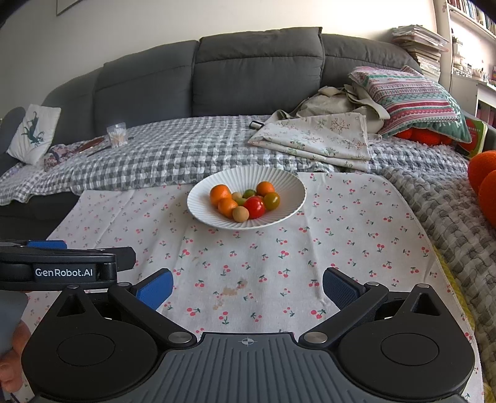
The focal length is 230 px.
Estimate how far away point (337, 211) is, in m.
0.410
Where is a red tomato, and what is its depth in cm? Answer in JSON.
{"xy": [255, 207], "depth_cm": 38.7}
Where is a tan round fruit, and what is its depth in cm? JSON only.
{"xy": [240, 214], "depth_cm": 37.2}
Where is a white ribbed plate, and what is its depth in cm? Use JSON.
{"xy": [288, 183], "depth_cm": 45.0}
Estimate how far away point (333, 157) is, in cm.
51.9
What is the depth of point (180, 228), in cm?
40.6
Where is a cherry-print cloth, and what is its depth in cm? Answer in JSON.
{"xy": [341, 229], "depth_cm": 37.0}
